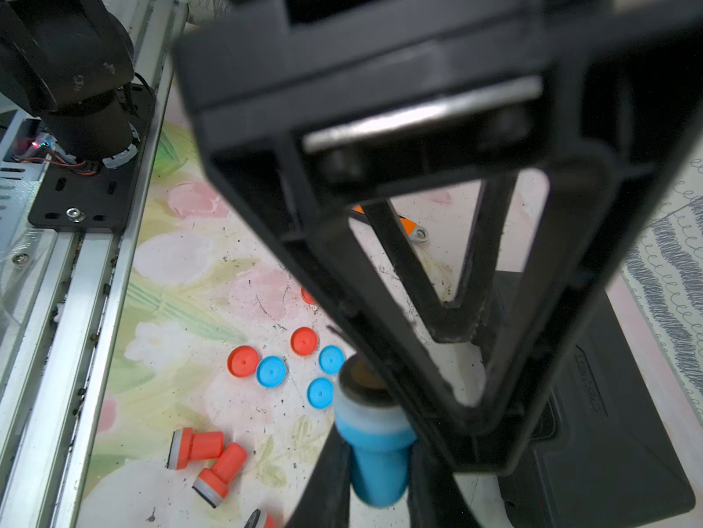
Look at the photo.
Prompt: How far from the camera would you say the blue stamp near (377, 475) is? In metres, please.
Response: Approximately 0.077 metres.

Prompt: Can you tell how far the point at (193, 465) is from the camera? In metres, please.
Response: Its depth is about 0.250 metres.

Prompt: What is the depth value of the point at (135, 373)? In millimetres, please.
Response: The depth is 269 millimetres.

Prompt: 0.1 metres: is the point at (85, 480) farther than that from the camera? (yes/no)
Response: yes

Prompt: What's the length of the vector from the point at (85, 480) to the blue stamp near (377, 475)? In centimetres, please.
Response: approx 27.2 centimetres

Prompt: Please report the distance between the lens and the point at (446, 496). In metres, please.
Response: Somewhere near 0.061 metres.

